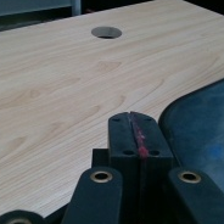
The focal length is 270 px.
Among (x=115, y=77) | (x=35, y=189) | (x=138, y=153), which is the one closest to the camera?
(x=138, y=153)

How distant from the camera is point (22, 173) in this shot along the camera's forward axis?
20.6 cm

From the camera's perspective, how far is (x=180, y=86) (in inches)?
12.57

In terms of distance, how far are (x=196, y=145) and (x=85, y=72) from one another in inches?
9.28

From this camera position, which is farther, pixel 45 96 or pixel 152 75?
pixel 152 75

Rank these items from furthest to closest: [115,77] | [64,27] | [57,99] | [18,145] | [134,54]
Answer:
[64,27], [134,54], [115,77], [57,99], [18,145]

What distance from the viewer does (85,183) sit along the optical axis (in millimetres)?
69

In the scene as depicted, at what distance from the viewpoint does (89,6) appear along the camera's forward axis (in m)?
1.725

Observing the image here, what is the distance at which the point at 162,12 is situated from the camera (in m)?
0.517

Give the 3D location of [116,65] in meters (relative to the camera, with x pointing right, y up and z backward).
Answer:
(0.005, 0.061, -0.350)

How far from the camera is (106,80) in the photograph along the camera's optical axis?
1.045 ft

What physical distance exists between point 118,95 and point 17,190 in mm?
151

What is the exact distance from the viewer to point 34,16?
5.171ft

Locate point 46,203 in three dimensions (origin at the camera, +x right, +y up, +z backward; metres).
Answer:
(-0.047, -0.067, -0.187)

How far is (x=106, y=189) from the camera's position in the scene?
0.067m

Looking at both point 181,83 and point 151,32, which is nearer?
point 181,83

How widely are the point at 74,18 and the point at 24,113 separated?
0.859ft

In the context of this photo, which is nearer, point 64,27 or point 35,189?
point 35,189

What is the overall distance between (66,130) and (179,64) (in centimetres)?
19.6

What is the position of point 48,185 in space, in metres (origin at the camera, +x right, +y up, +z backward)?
(-0.049, -0.057, -0.200)

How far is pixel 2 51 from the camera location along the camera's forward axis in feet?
1.164

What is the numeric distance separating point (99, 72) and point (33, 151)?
0.479 ft
